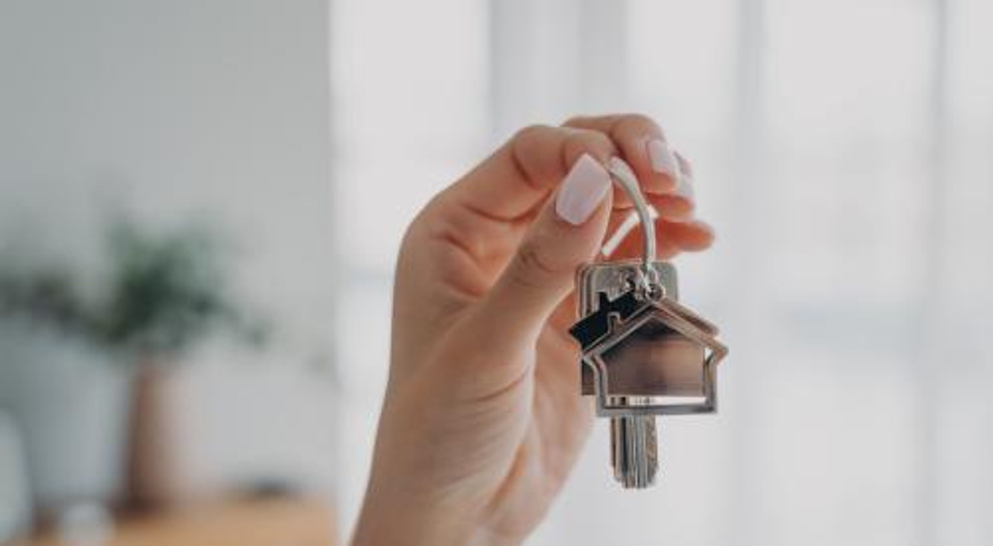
How far away does the metal key ring sit from the point where this was shot (centimetres)?

43.2cm

How far away does the silver keychain located at (x=642, y=348) sit from the point where this was shot (centimetres)?

42.2cm

Measure longest side of the silver keychain located at (x=642, y=348). Report lengths in centimetres.

7.7cm

Along its longest axis, how long is the metal key ring (centimetres)?

3.6cm

Not the length, the width: how wide is the silver keychain located at (x=642, y=348) (centimetres)?

3.4cm

How long would a straight line from the metal key ring located at (x=644, y=219) to the silver keychain located at (x=642, y=348) be (centimetres)?

3.3cm

